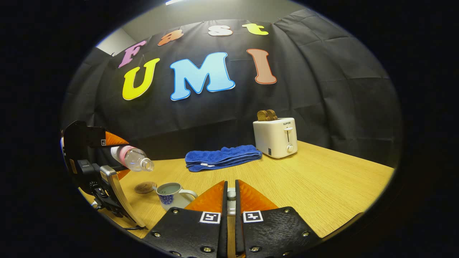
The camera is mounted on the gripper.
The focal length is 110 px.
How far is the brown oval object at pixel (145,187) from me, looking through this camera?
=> About 10.3 in.
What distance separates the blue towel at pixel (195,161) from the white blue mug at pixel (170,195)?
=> About 12.1 in.
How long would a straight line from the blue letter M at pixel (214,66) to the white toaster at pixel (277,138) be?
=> About 23.5 in.
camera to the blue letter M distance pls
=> About 23.5 in.
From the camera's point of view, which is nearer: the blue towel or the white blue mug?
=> The white blue mug.
